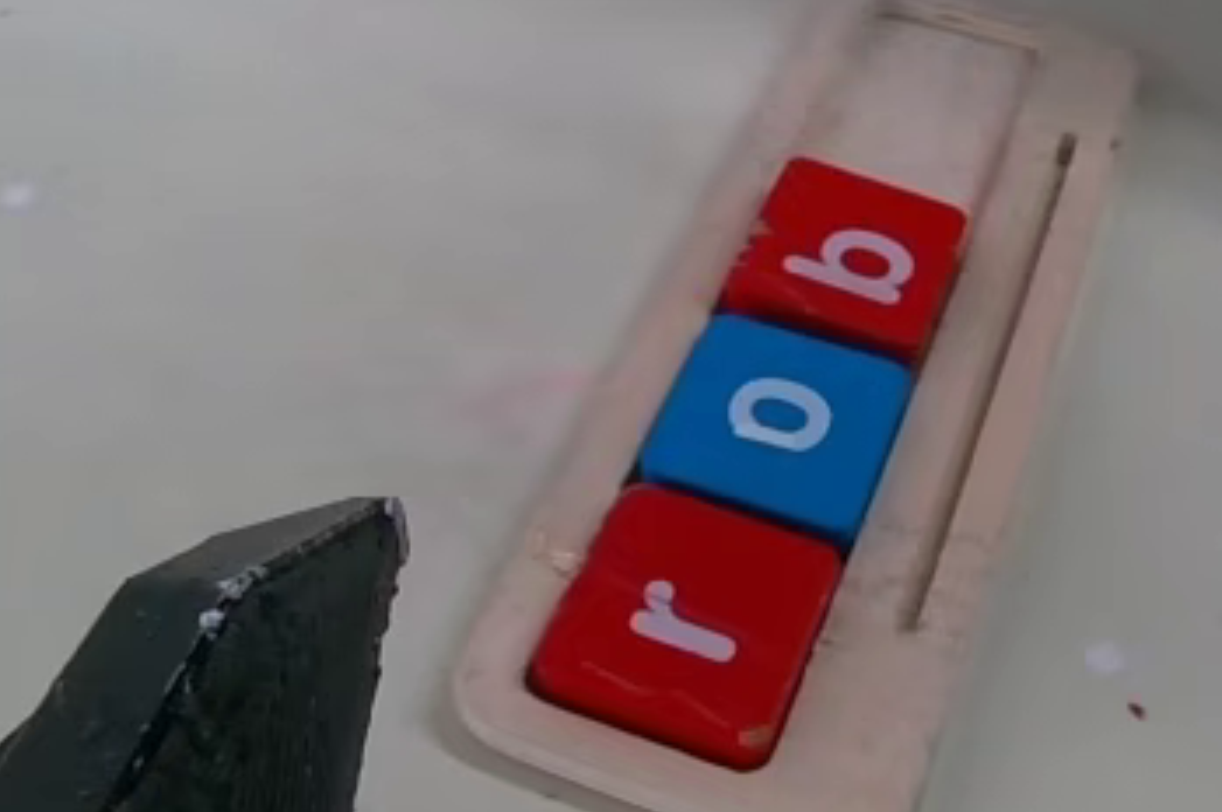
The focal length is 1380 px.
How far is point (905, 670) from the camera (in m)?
0.174
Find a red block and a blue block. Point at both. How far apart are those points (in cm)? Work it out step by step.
Red block: pixel (684, 631), depth ≈ 17.3 cm
Blue block: pixel (775, 425), depth ≈ 19.2 cm
Difference across the image ≈ 2.9 cm
Depth difference = 19.2 - 17.3 = 1.9 cm
Distance = √(difference across the image² + depth difference²) = √(2.9² + 1.9²) = 3.5 cm
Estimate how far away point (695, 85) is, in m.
0.242
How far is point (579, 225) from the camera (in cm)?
21.9
